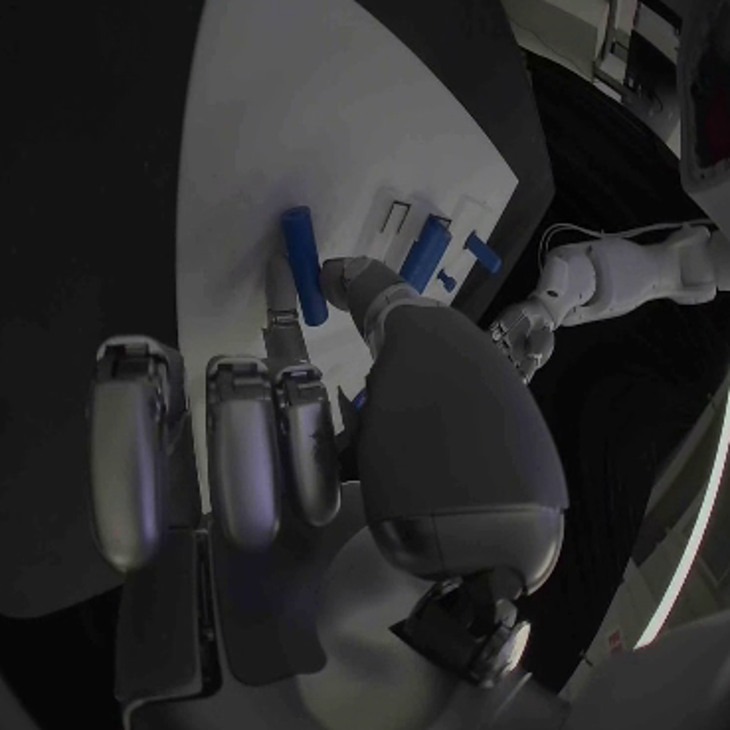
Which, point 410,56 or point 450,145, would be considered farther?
point 450,145

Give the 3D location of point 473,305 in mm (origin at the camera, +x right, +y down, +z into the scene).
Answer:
(237, -99, 546)

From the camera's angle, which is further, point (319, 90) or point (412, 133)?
point (412, 133)

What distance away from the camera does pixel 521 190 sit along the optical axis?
1.132 ft

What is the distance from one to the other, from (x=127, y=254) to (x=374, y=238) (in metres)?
0.143

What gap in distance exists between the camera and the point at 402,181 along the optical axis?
159 millimetres

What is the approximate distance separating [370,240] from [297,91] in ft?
0.319

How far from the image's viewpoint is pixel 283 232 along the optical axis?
4.57 inches

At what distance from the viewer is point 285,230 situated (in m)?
0.115

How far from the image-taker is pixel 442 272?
0.279 meters

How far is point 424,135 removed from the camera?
144mm

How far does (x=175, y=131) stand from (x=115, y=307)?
67 millimetres

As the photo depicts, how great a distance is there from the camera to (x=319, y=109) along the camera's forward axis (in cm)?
9.3

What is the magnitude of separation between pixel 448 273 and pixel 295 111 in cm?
25.5

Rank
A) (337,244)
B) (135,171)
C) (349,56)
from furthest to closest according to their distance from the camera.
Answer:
(337,244)
(349,56)
(135,171)

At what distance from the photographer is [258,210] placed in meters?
0.106

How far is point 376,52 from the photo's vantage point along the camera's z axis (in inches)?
3.52

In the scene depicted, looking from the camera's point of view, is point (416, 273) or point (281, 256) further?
point (416, 273)

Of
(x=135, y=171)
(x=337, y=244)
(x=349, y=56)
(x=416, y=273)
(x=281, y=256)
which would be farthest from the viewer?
(x=416, y=273)

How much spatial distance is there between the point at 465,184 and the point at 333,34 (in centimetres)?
18.1

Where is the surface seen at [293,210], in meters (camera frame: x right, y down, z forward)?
(-0.034, -0.059, 0.115)

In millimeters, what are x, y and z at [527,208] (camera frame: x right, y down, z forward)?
(323, -235, 431)

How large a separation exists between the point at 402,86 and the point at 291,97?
0.067 m
